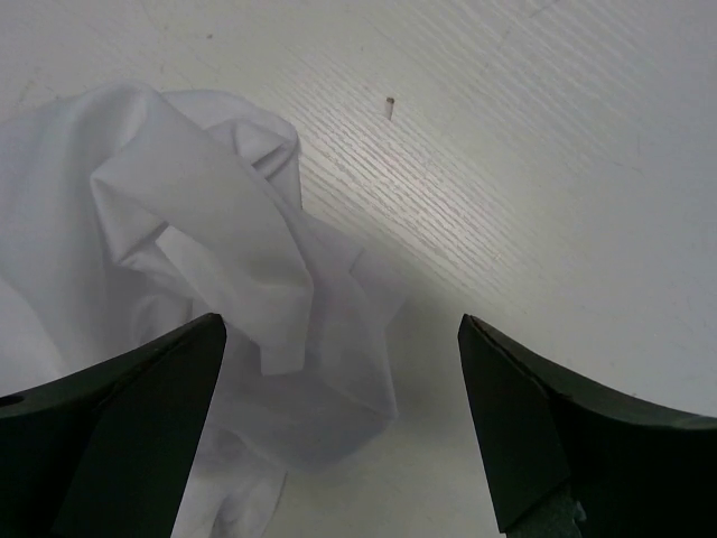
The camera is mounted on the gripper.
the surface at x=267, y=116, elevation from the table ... 0 cm.
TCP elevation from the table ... 6 cm.
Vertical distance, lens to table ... 21 cm.
